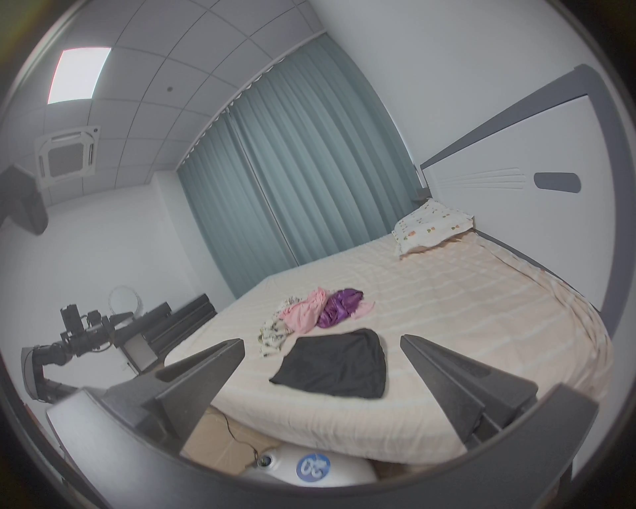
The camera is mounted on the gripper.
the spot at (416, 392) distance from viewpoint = 0.25 meters
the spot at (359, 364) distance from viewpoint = 0.37 meters
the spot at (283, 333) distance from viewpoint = 0.67 meters
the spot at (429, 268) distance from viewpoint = 0.65 meters
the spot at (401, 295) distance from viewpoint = 0.58 meters
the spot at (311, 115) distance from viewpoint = 1.57 meters
